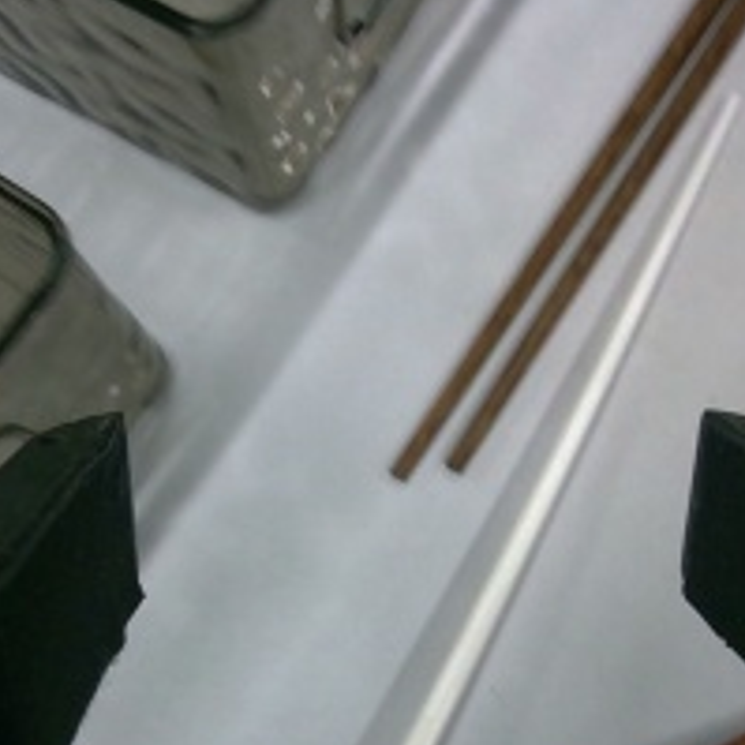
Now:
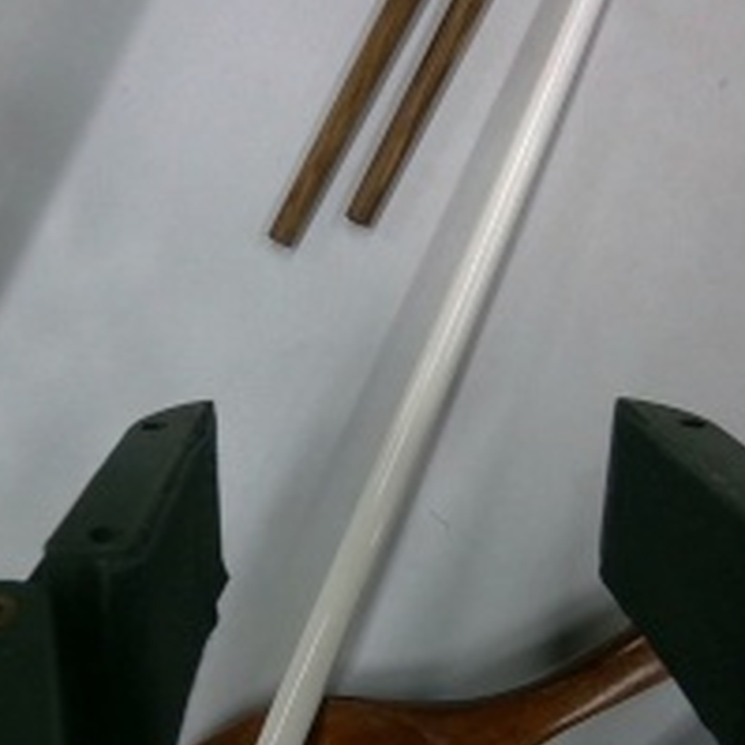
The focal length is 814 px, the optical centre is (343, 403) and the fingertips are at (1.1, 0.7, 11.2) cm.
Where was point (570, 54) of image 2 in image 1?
[608, 368]
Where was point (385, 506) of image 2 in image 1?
[457, 679]
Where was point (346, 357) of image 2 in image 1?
[436, 564]
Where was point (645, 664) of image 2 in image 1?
out of view
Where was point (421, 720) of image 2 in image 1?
out of view
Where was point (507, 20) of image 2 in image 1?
[565, 344]
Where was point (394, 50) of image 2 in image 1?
[488, 355]
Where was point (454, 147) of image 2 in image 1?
[524, 424]
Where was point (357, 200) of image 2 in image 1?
[454, 453]
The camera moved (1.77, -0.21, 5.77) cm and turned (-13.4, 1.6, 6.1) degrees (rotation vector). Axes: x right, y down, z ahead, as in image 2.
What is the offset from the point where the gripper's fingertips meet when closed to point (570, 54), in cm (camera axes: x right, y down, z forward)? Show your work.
In image 1: (608, 368)
Lens distortion: small
Corrected for the turn = (608, 368) rotated by (13.4, -1.6, -6.1) degrees = (578, 145)
Shift in y = 145 − 54 = 91 px
Pixels from centre = 145 − 403 = -258 px
Depth = (focal length × move down − pixels from centre × move ahead) / shift = (814 × (-0.21) − (-258) × 5.77) / 91 = (-170.94 − (-1488.66)) / 91 = 1317.72 / 91 = 14.5 cm
Right of the camera = (x − centre x) × depth / focal length = (570 − 343) × 14.5 / 814 = 4.0 cm
Down from the camera = (y − centre y) × depth / focal length = (54 − 403) × 14.5 / 814 = -6.2 cm
From the fingertips = (right, down, depth) − fingertips = (4.0, -6.2, 14.5) − (1.1, 0.7, 11.2) = (2.9, -6.9, 3.3) cm
Between the fingers? no
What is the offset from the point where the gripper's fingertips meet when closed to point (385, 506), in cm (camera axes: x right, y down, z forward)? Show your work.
In image 1: (457, 679)
Lens distortion: small
Corrected for the turn = (457, 679) rotated by (13.4, -1.6, -6.1) degrees = (446, 467)
Shift in x = 446 − 385 = 61 px
Pixels from centre = 446 − 343 = 103 px
Depth = (focal length × move right − pixels from centre × move ahead) / shift = (814 × 1.77 − 103 × 5.77) / 61 = (1440.78 − 594.31) / 61 = 846.47 / 61 = 13.9 cm
Right of the camera = (x − centre x) × depth / focal length = (385 − 343) × 13.9 / 814 = 0.7 cm
Down from the camera = (y − centre y) × depth / focal length = (506 − 403) × 13.9 / 814 = 1.8 cm
From the fingertips = (right, down, depth) − fingertips = (0.7, 1.8, 13.9) − (1.1, 0.7, 11.2) = (-0.4, 1.1, 2.7) cm
Between the fingers? no
